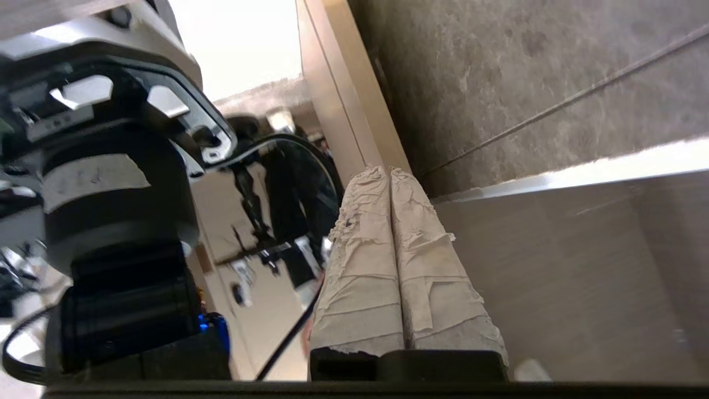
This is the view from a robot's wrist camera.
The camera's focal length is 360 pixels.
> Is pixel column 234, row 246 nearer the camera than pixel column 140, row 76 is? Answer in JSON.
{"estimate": false}
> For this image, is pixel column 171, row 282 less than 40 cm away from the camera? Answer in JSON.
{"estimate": true}
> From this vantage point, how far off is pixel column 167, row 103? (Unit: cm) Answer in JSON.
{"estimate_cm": 24.4}
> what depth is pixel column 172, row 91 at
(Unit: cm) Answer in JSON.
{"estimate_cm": 23.7}
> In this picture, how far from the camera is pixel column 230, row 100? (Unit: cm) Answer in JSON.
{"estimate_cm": 129.6}
